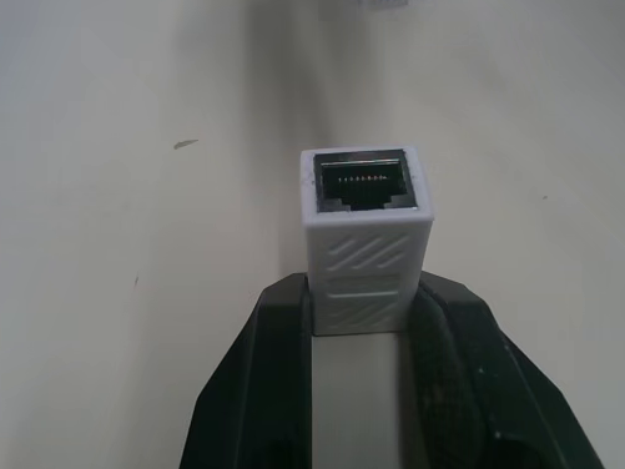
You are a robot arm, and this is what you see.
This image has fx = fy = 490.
[request] Relative to the camera, is the spot at (465, 321) nearer than the spot at (321, 55)? Yes or no?
[reply] Yes
[request] How far are the spot at (257, 95) and the spot at (245, 177) from each other?
[reply] Straight-line distance, the spot at (257, 95) to the spot at (245, 177): 38 mm.
[request] Depth to the spot at (124, 374), please.
[reply] The spot at (124, 374) has a depth from the camera of 95 mm.
[request] What distance is the spot at (257, 95) from the camera at?
[reply] The distance from the camera to the spot at (257, 95) is 154 mm.
[request] Figure out whether the spot at (116, 323) or the spot at (301, 99) is nearer the camera.
[reply] Looking at the spot at (301, 99) and the spot at (116, 323), what sits nearer the lens is the spot at (116, 323).
[request] Range to the spot at (245, 177)?
[reply] From where the picture was taken, the spot at (245, 177) is about 129 mm away.
